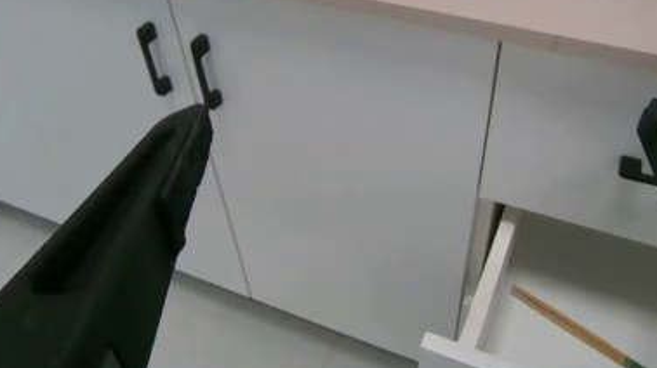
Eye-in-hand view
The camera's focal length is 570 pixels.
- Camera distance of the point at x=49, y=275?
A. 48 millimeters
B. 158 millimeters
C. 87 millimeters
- C
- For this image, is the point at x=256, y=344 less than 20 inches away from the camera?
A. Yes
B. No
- B
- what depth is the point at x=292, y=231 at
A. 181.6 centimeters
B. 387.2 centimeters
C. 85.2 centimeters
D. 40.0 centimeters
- C
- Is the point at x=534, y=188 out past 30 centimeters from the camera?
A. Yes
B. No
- A
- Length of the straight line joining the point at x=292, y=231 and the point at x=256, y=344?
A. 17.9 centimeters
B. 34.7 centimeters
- B
